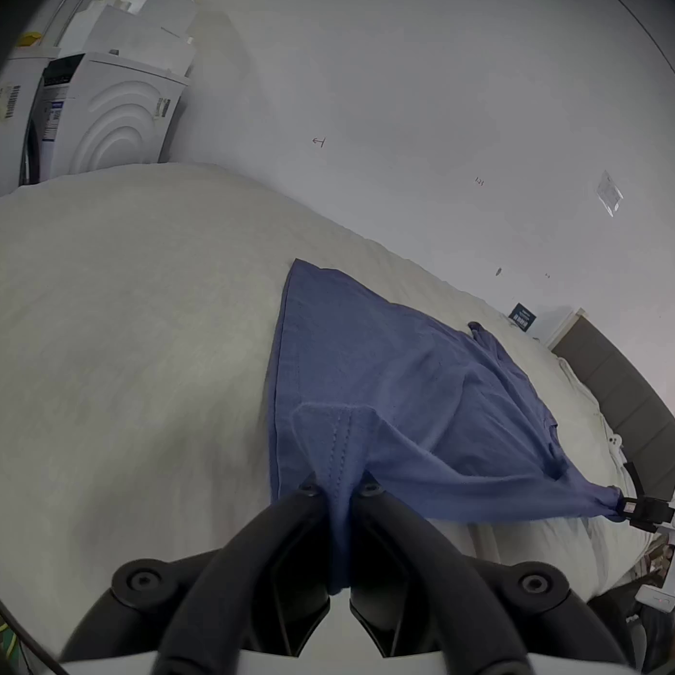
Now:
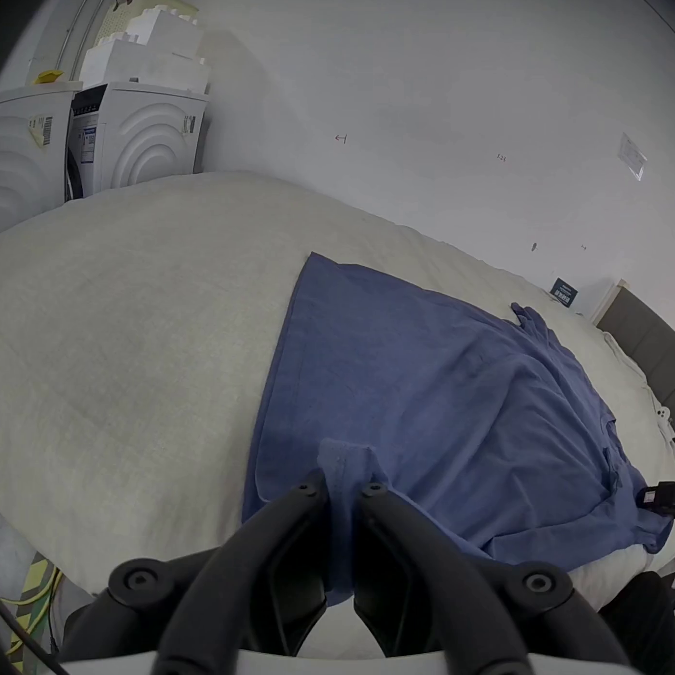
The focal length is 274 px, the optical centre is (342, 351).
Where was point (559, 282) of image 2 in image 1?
[519, 306]
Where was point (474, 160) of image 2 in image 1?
[450, 180]
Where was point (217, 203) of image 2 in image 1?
[179, 204]
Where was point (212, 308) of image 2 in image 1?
[169, 355]
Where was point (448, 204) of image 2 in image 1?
[418, 222]
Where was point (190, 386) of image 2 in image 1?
[152, 471]
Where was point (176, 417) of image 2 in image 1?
[142, 512]
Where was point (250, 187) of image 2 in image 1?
[216, 185]
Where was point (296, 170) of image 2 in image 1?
[265, 169]
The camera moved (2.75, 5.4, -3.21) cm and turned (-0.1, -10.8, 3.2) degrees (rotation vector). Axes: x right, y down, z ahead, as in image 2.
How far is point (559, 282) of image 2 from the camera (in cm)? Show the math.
Same point in image 1: (519, 306)
Lens distortion: too large to triangulate
Depth ≈ 109.1 cm
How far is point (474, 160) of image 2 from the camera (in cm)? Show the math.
Same point in image 1: (450, 180)
Lens distortion: too large to triangulate
Depth ≈ 87.2 cm
